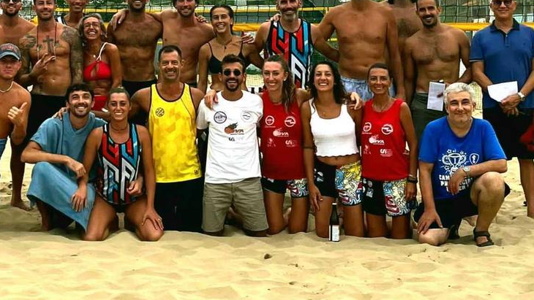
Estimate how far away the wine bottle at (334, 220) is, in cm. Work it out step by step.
Edges: (335, 202), (334, 242)
True span ≈ 26.3 cm
Span in pixels = √((335 - 334)² + (242 - 202)²) = 40 px
Focal length ≈ 770 px
Depth = focal length · true span / span in pixels = 770 · 26.3 / 40 = 506.3 cm
